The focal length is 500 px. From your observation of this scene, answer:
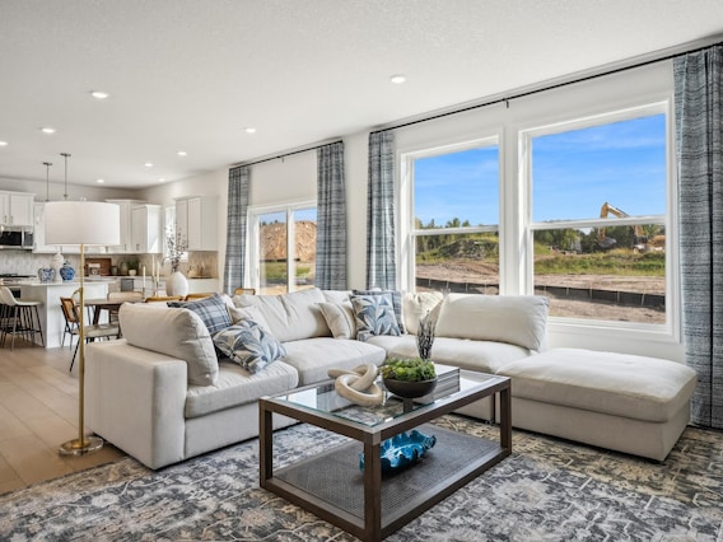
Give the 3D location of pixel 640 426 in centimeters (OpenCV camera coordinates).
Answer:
(158, 88, 287)

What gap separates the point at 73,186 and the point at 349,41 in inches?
319

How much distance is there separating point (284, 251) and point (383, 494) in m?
5.14

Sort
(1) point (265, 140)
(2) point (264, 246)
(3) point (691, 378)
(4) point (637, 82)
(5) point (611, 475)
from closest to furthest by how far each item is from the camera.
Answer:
1. (5) point (611, 475)
2. (3) point (691, 378)
3. (4) point (637, 82)
4. (1) point (265, 140)
5. (2) point (264, 246)

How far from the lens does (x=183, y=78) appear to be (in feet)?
13.4

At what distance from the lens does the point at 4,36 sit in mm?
3262

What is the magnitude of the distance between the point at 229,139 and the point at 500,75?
3396 millimetres

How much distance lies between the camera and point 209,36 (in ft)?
11.0

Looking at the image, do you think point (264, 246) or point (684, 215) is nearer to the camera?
point (684, 215)

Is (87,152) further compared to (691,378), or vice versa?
(87,152)

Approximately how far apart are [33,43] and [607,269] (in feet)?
15.3

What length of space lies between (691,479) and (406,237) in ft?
11.4

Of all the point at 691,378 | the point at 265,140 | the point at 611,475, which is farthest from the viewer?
the point at 265,140

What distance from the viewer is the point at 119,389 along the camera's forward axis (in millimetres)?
2927

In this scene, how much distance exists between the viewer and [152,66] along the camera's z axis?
12.6 feet

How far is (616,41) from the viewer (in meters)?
3.51

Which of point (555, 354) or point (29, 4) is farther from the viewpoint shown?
point (555, 354)

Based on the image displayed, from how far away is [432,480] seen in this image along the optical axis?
2508mm

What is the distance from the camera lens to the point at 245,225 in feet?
24.7

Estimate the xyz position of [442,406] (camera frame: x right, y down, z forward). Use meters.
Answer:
(0.39, 0.65, 2.42)

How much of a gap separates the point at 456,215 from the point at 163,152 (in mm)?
4116

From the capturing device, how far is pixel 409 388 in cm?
243

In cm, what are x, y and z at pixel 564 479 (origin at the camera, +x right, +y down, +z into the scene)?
(106, 108, 263)
